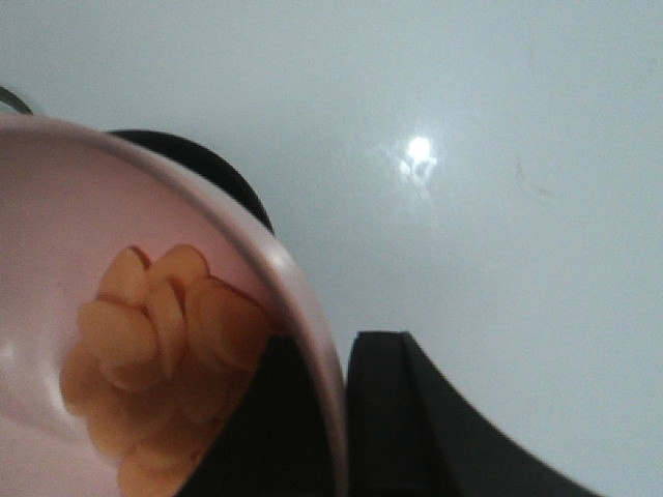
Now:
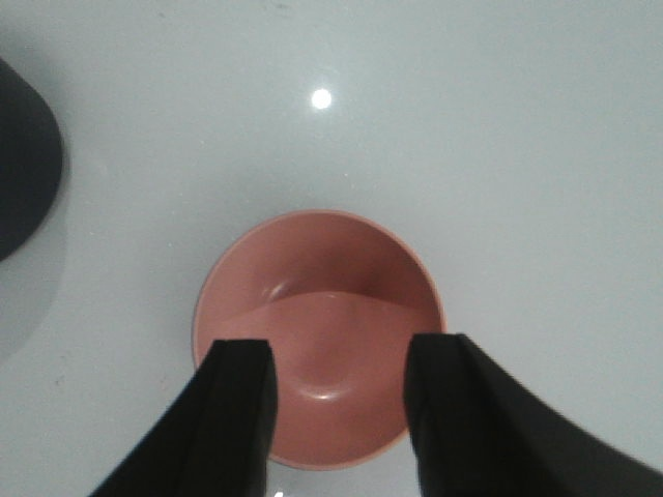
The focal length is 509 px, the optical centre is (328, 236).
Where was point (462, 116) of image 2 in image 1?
out of view
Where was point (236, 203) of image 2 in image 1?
hidden
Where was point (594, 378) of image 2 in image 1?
out of view
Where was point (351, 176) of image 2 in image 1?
[618, 429]
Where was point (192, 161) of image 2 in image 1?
hidden
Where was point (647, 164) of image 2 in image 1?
out of view
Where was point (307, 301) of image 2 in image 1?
out of view
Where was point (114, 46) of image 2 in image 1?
[360, 208]
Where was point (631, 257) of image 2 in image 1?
out of view
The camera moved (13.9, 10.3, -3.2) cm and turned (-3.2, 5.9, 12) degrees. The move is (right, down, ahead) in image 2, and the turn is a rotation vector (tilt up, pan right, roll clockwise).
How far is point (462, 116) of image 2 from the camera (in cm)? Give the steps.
Same point in image 1: out of view, so can't triangulate
Depth by eye ≈ 36.4 cm
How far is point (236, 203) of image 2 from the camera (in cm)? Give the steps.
Same point in image 1: hidden, so can't triangulate
Depth by eye ≈ 35.0 cm
